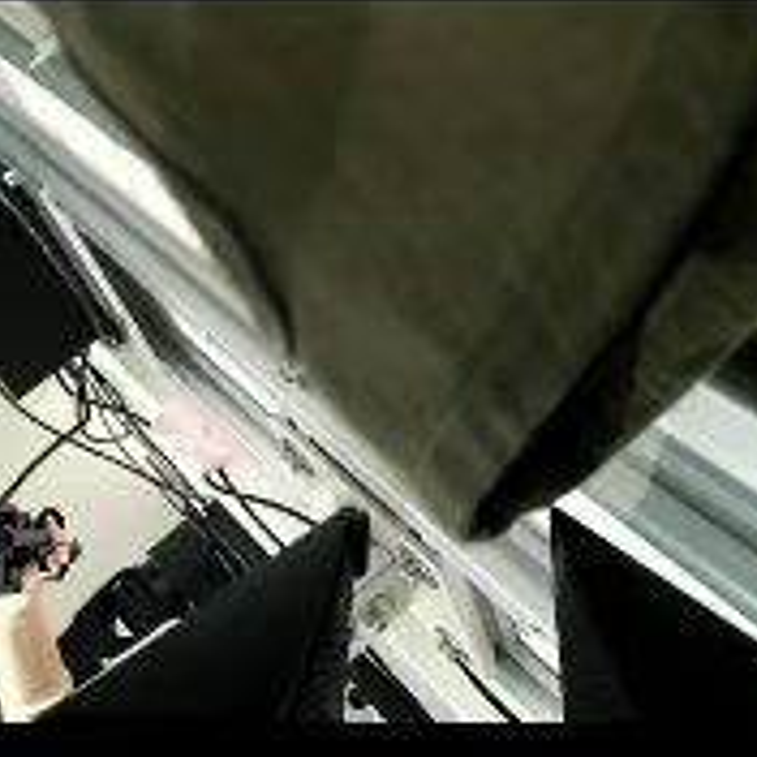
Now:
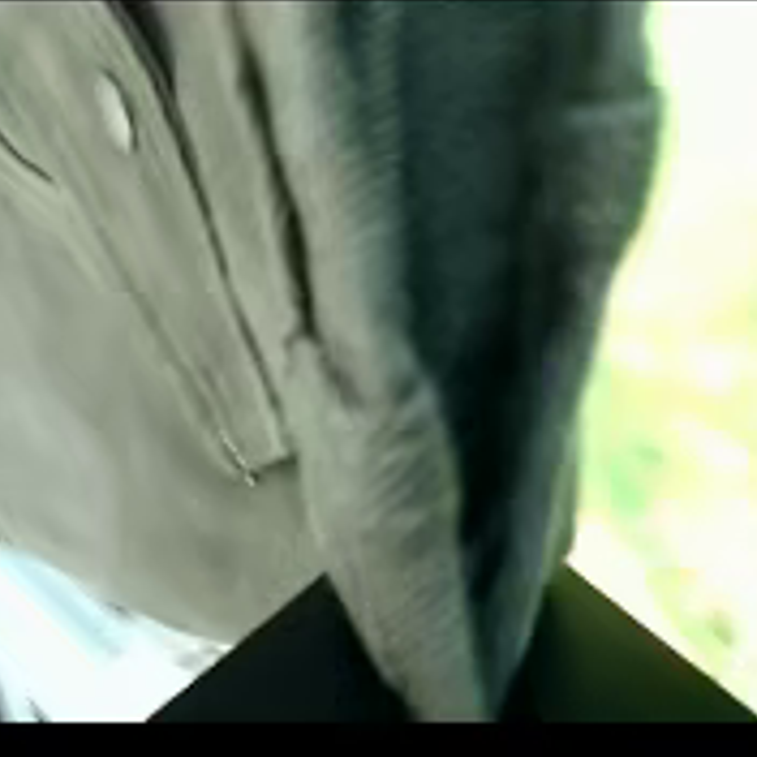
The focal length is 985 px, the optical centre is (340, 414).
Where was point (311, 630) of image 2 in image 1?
on the gripper
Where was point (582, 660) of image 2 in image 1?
on the gripper
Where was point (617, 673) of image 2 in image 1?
on the gripper
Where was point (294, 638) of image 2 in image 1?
on the gripper
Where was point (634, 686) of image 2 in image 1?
on the gripper
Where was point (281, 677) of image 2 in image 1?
on the gripper
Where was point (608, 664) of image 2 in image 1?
on the gripper
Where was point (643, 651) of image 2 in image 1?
on the gripper
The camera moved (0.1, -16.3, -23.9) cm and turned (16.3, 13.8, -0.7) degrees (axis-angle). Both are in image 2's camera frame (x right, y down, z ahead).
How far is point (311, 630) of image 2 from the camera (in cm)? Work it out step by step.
In image 1: it moves with the camera, so can't triangulate
Depth ~ 11.9 cm
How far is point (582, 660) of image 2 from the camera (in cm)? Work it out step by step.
In image 1: it moves with the camera, so can't triangulate
Depth ~ 11.1 cm
